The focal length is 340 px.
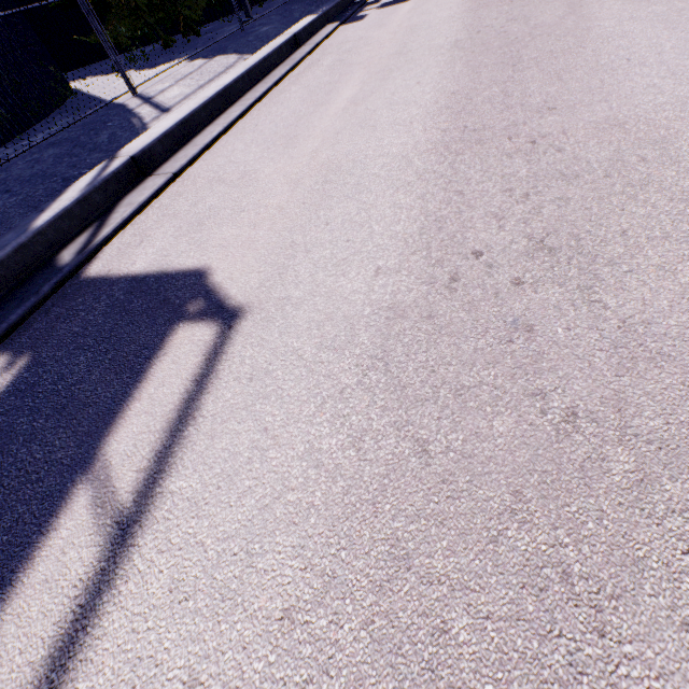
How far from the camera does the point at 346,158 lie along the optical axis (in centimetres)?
298

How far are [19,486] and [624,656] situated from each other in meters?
2.23

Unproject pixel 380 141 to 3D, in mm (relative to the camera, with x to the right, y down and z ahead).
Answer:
(319, -1797, 3051)

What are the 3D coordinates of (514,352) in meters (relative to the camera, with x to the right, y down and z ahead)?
(0.69, 0.03, 1.40)

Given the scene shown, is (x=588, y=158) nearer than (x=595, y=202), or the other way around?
(x=595, y=202)

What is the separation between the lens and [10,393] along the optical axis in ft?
6.45

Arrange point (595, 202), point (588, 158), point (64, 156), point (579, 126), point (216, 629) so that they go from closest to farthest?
point (216, 629) → point (595, 202) → point (588, 158) → point (579, 126) → point (64, 156)

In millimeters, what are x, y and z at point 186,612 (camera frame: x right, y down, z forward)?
(-492, 834, 1074)

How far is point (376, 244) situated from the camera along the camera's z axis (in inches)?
81.9

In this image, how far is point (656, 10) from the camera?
11.8ft

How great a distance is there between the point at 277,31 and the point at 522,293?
36.9 feet

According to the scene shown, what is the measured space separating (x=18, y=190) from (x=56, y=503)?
5043 mm

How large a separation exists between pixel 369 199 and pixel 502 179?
2.85 ft

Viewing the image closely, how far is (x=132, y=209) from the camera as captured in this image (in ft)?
10.4

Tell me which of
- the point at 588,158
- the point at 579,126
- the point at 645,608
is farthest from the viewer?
the point at 579,126

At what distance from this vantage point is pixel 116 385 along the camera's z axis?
1.80 metres

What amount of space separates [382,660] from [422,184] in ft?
8.21

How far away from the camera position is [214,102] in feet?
15.1

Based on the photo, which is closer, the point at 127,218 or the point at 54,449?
the point at 54,449

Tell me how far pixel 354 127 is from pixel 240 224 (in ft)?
5.59

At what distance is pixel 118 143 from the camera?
5.37m

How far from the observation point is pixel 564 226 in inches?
71.2

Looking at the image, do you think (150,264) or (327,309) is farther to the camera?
(150,264)
